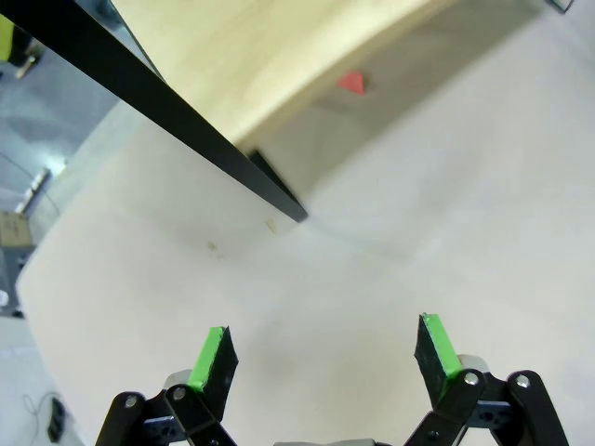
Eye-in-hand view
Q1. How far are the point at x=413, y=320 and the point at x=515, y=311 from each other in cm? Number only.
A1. 9.2

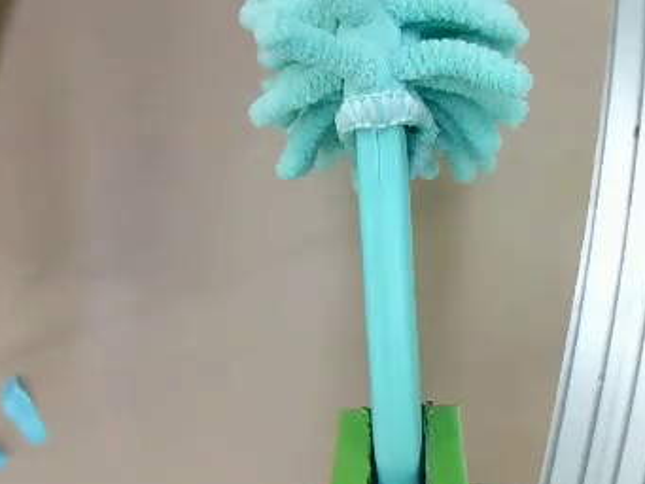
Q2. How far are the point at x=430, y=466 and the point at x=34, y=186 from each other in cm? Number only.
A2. 38.4

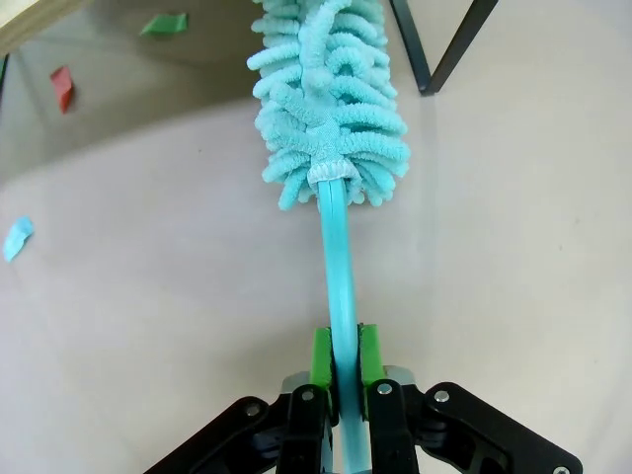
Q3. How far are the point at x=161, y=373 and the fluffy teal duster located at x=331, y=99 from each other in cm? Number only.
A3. 21.4

